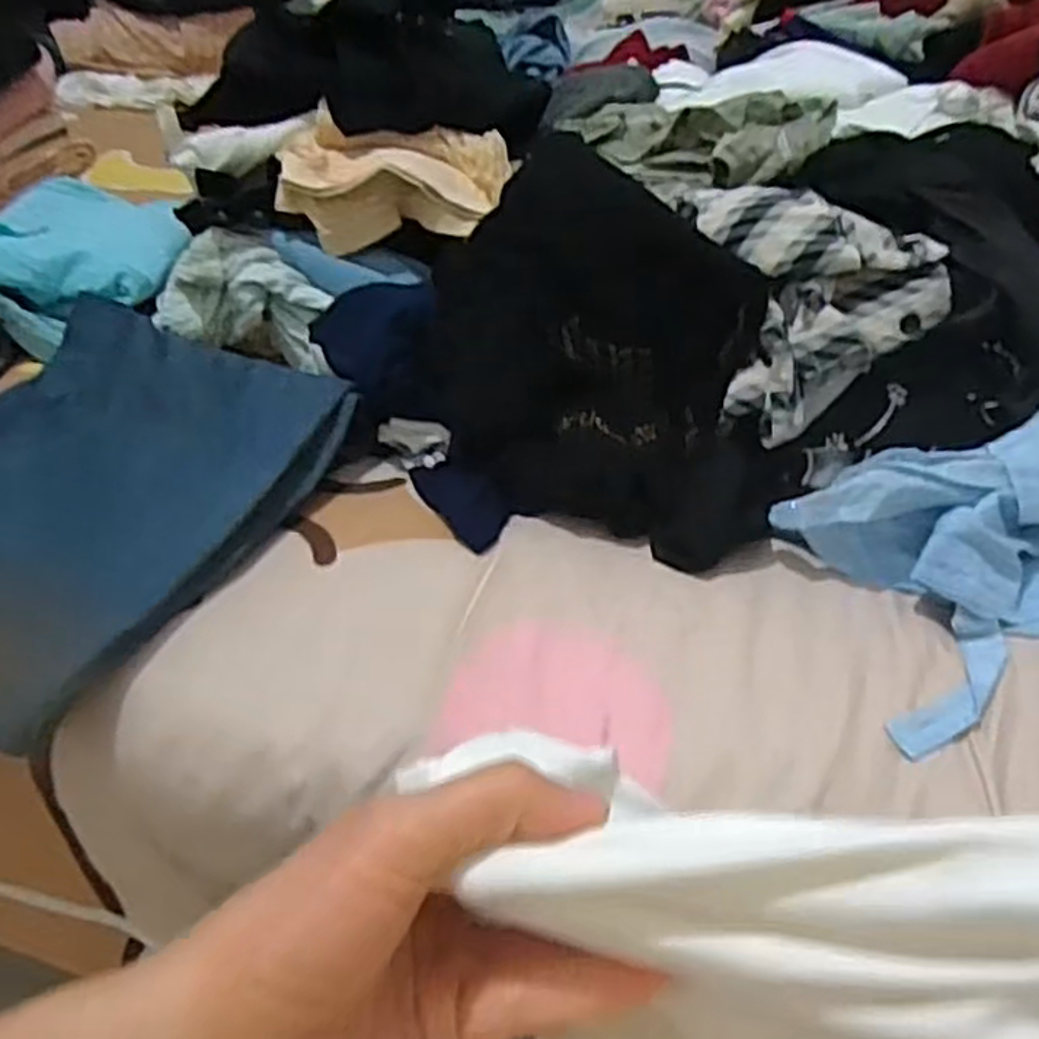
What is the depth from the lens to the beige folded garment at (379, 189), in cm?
72.4
